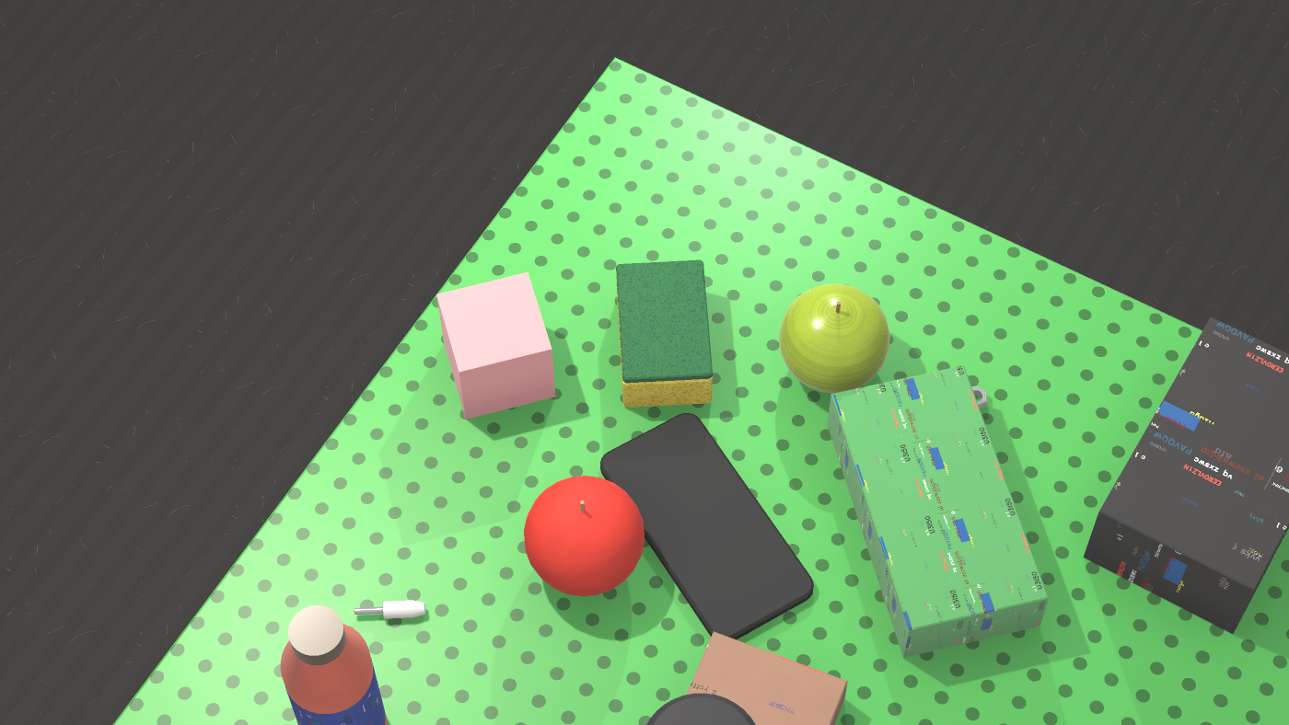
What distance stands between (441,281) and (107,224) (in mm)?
350

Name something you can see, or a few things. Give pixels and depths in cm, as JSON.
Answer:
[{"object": "box", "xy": [935, 512], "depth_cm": 143.6}]

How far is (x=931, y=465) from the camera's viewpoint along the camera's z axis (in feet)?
4.76

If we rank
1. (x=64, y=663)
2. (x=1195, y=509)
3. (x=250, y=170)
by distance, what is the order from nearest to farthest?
1. (x=1195, y=509)
2. (x=64, y=663)
3. (x=250, y=170)

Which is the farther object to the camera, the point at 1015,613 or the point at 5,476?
the point at 5,476

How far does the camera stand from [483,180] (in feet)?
7.99

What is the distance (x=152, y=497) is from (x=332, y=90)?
502 millimetres

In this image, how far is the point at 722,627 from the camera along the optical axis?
56.43 inches

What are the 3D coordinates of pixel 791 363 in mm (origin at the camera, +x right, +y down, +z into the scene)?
(93, 1, 1497)

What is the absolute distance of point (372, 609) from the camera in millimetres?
1442

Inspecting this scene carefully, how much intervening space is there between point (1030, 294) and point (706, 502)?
0.27 meters

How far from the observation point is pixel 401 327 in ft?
7.70

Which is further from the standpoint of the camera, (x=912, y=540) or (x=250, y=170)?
(x=250, y=170)

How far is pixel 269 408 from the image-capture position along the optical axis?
2.30 m

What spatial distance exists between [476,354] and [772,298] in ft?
0.70

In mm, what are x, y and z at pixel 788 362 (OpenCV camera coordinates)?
(91, 0, 1500)

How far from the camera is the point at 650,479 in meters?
1.49

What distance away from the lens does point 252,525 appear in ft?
7.33
